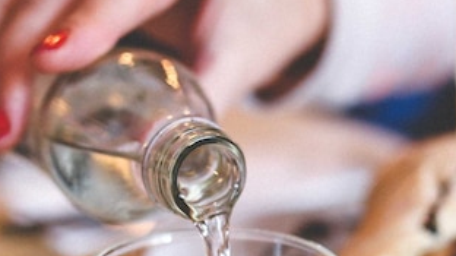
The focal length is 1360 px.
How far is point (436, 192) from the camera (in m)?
0.590
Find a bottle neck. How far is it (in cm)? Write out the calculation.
Pixel: (193, 168)
Opposite edges: (152, 138), (236, 201)
Apparent size = √((236 − 152)² + (201 − 138)²) = 105 px
Real size ≈ 3.0 cm
Depth = focal length × real size ÷ apparent size = 1360 × 3.0 ÷ 105 = 38.9 cm
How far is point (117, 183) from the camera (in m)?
0.451
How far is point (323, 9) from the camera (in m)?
0.649
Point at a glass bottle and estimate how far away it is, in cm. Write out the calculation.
Pixel: (135, 139)
Opposite edges: (35, 101), (243, 180)
Apparent size = √((243 − 35)² + (180 − 101)²) = 222 px
Real size ≈ 7.3 cm
Depth = focal length × real size ÷ apparent size = 1360 × 7.3 ÷ 222 = 44.7 cm
